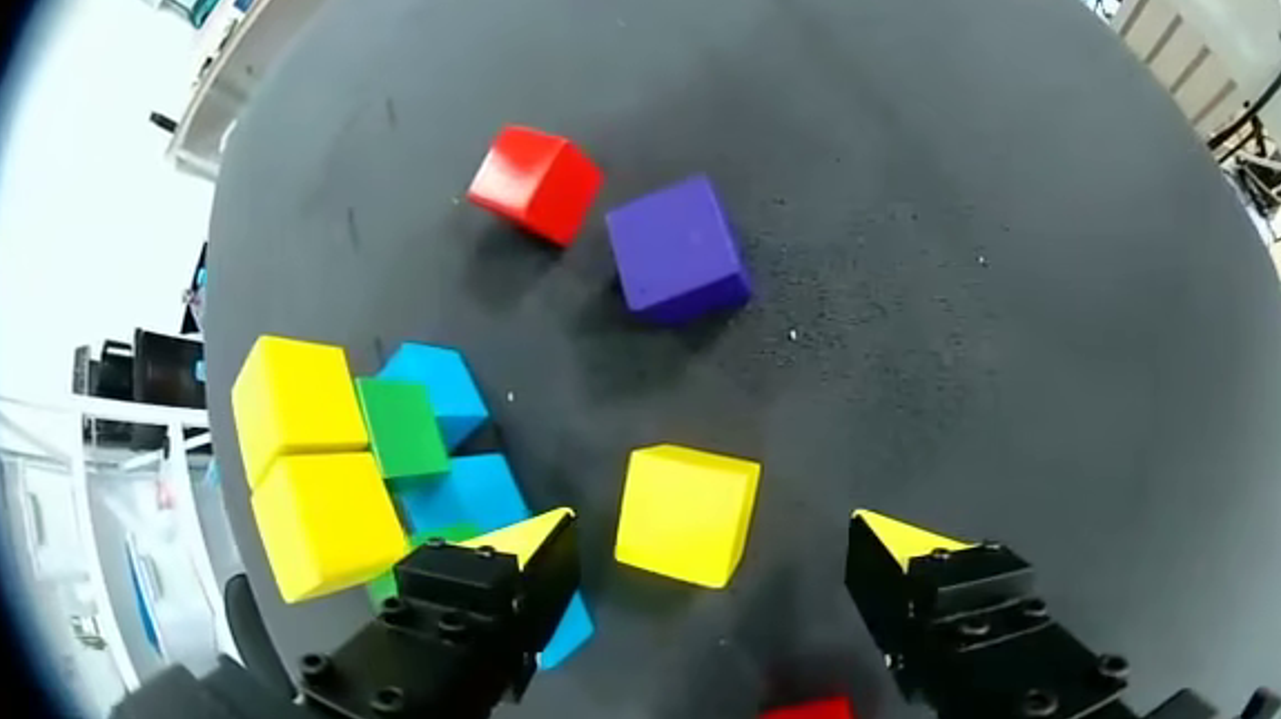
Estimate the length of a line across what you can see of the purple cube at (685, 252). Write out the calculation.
Real size: about 3.3 cm
Edge pixels: (618, 278), (735, 234)
Size in the image = sqrt((735 - 618)^2 + (278 - 234)^2) = 125 px
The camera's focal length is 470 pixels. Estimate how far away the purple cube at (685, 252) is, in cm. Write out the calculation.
Distance = focal length * real size / size in the image = 470 * 3.3 / 125 = 12.4 cm
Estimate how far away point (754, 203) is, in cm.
15.0
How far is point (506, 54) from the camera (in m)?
0.190
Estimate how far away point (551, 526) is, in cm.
9.1
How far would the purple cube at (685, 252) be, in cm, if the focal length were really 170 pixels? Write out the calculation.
Distance = focal length * real size / size in the image = 170 * 3.3 / 125 = 4.5 cm
